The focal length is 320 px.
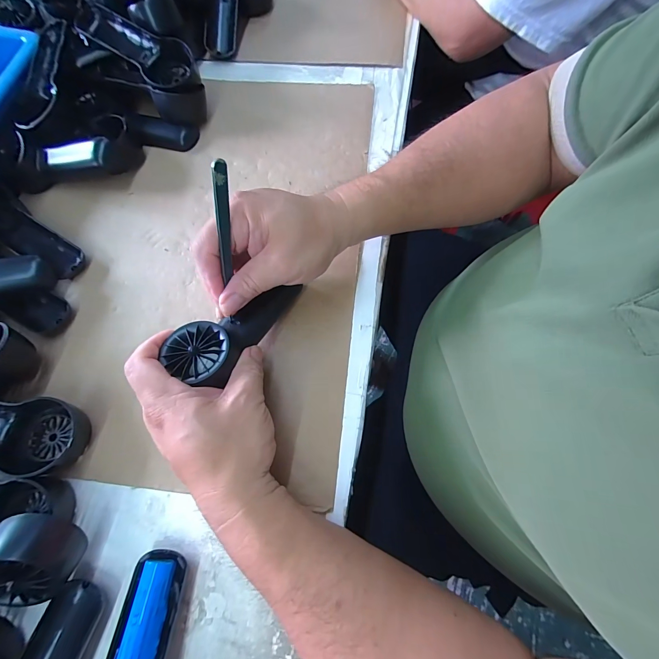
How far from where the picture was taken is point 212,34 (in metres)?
0.471

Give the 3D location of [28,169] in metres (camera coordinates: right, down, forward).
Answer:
(-0.339, -0.180, 0.361)

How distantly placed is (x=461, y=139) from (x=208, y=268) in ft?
0.758

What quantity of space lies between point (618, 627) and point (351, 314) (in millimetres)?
260

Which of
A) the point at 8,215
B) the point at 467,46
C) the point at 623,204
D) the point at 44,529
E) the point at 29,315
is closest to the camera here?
the point at 623,204

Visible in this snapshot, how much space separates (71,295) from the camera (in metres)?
0.342

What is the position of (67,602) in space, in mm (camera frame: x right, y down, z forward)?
(-196, 205, 241)

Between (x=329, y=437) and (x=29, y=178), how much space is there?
44.2 centimetres

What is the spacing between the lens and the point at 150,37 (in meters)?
0.374

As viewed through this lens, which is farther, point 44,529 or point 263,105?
point 263,105

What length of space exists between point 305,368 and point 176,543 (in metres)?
0.177

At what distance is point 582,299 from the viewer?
18.9cm

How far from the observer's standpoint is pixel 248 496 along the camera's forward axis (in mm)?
211

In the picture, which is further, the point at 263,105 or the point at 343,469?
the point at 263,105

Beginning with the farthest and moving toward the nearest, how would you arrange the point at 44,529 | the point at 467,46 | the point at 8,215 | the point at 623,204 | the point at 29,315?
the point at 467,46 > the point at 8,215 > the point at 29,315 > the point at 44,529 > the point at 623,204

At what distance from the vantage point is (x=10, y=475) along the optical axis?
25.2 cm

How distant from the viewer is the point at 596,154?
0.243m

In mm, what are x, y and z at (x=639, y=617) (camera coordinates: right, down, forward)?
(135, 126, 140)

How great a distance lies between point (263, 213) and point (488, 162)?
197 mm

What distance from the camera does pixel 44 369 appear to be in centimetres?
31.6

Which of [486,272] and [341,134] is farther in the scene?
[341,134]

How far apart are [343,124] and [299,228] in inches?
9.94

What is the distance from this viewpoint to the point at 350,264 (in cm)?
34.2
